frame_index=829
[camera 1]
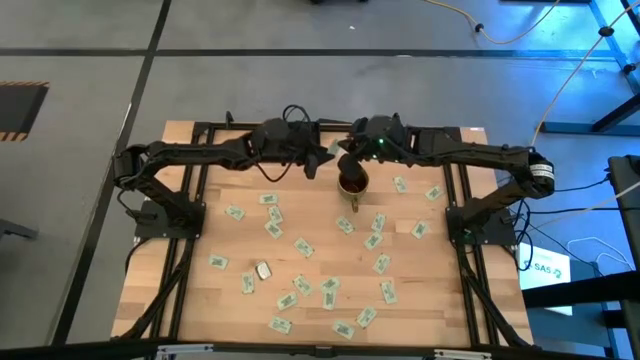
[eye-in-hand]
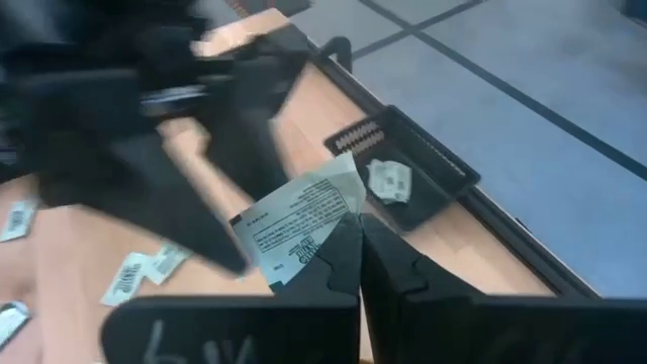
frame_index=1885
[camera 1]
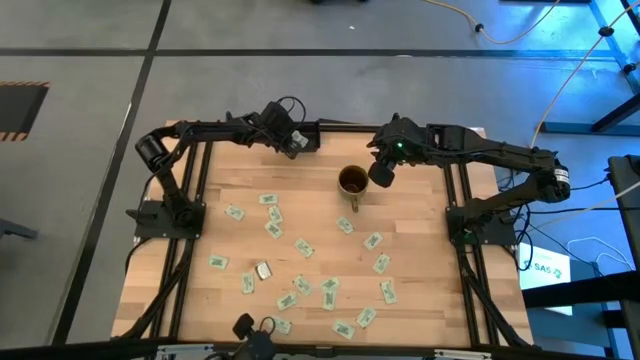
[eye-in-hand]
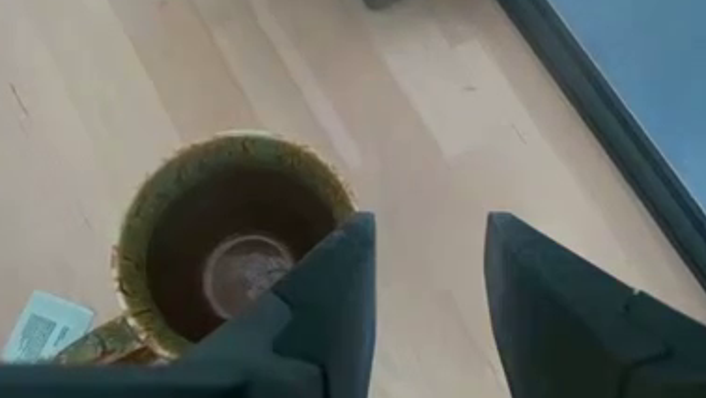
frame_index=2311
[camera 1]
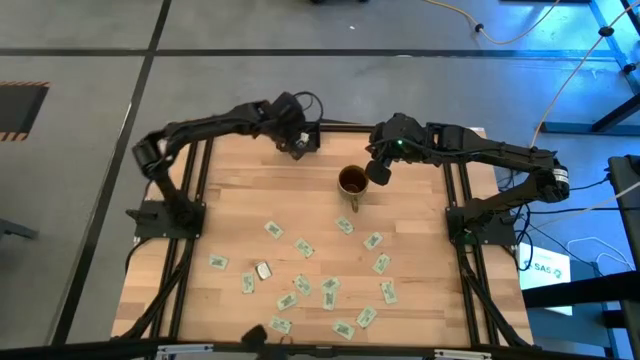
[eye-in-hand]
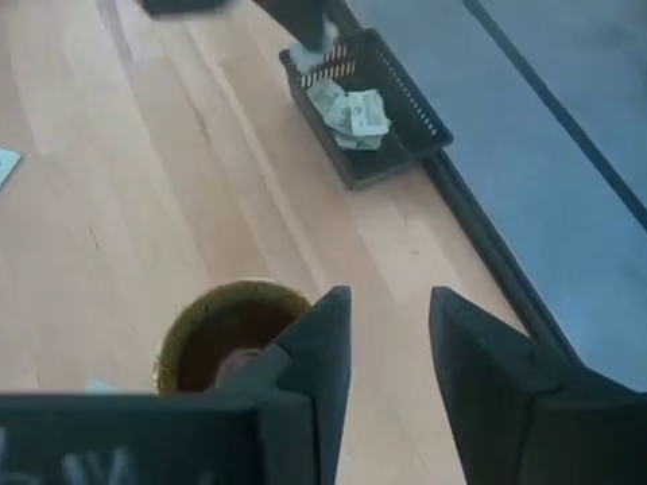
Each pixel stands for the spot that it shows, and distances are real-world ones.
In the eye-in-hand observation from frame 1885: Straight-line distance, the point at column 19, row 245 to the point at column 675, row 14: 162.5 cm.
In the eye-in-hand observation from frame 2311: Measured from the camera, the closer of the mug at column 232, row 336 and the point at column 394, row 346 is the mug at column 232, row 336.
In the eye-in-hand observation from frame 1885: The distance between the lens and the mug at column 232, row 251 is 34.8 cm.
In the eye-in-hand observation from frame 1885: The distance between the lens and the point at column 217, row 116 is 37.7 cm.
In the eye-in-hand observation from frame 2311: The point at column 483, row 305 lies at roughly 40.3 cm from the camera.
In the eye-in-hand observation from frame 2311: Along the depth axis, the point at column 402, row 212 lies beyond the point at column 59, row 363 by 9.4 cm.
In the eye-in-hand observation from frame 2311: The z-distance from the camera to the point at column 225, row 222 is 39.9 cm.
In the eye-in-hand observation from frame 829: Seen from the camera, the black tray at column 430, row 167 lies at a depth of 41.6 cm.
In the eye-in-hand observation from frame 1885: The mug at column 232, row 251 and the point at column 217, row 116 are 8.8 cm apart.
